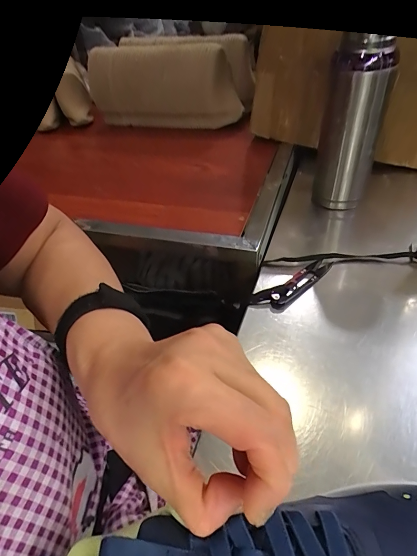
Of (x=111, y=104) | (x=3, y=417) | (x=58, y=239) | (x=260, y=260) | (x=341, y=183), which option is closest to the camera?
(x=3, y=417)

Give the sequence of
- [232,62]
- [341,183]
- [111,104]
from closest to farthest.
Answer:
[341,183], [232,62], [111,104]

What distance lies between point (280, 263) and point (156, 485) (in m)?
0.34

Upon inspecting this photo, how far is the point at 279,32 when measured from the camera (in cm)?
54.4

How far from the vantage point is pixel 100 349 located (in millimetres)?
197

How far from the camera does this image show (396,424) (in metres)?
0.29

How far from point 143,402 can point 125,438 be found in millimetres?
27

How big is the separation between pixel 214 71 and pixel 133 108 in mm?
195

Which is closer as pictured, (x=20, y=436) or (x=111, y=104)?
(x=20, y=436)

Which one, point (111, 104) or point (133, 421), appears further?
point (111, 104)

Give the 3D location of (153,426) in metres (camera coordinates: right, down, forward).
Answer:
(-0.023, 0.063, 0.146)

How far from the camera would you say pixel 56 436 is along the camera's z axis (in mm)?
217

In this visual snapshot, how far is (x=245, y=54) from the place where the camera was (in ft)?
2.16

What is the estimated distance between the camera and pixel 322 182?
620mm

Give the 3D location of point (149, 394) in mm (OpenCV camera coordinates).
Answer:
(-24, 48, 140)

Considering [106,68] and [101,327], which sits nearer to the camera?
[101,327]

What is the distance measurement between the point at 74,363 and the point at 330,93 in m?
0.45

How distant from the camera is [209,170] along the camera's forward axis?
0.62 metres

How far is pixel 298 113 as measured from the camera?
22.70 inches

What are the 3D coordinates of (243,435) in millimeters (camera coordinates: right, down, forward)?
(13, 59, 130)

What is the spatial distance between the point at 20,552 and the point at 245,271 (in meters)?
0.35

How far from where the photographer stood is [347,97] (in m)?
0.40

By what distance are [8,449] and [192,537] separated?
0.11 m
